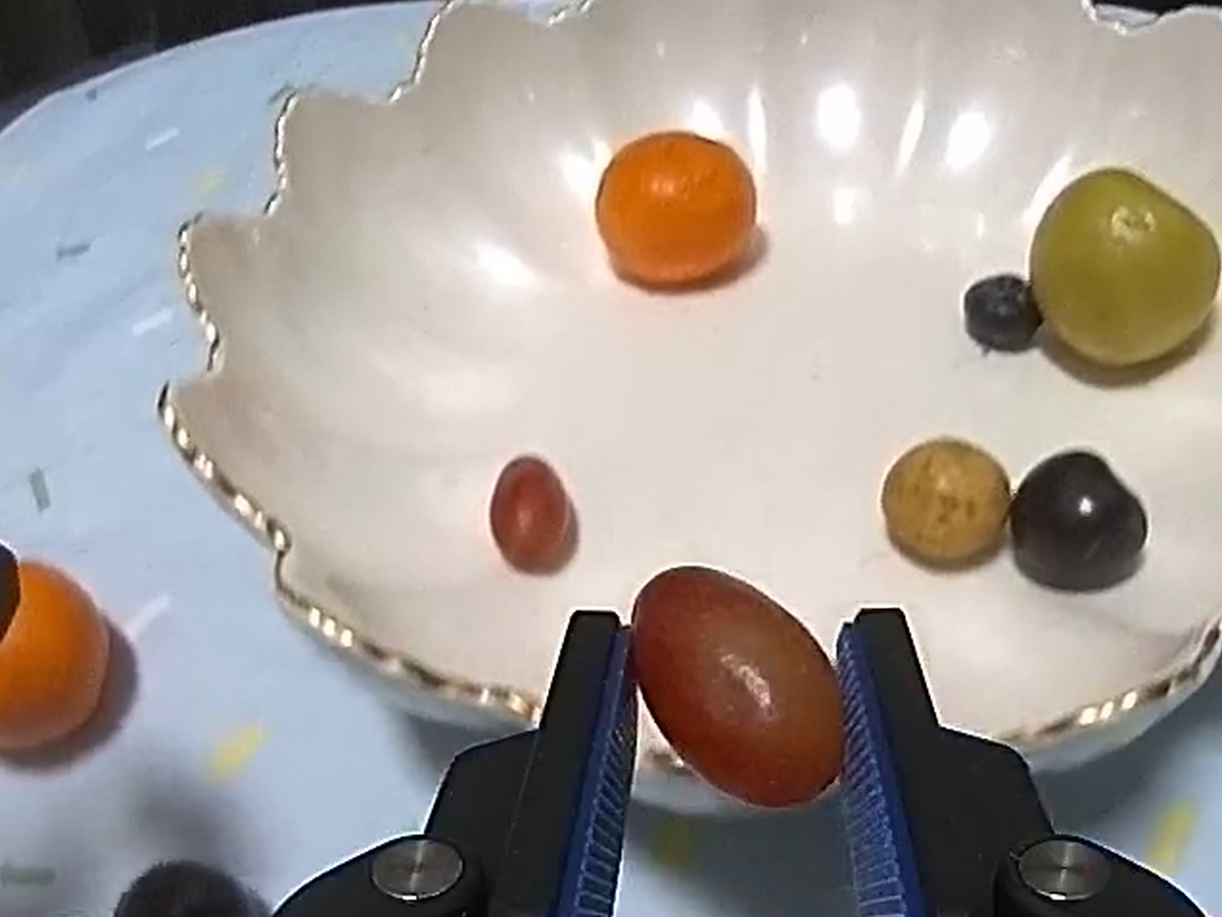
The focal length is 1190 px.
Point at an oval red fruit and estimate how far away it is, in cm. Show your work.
Location: (735, 685)
Endpoints: (674, 749), (800, 623)
Span in the image = √((800 − 674)² + (749 − 623)²) = 178 px
True span ≈ 1.7 cm
Depth = focal length × true span ÷ span in the image = 1190 × 1.7 ÷ 178 = 11.4 cm
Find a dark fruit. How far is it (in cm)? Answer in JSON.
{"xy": [181, 902], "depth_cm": 18.3}
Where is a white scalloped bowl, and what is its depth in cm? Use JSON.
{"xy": [330, 196], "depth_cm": 30.6}
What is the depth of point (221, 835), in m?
0.21
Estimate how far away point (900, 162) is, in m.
0.35
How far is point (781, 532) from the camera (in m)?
0.26
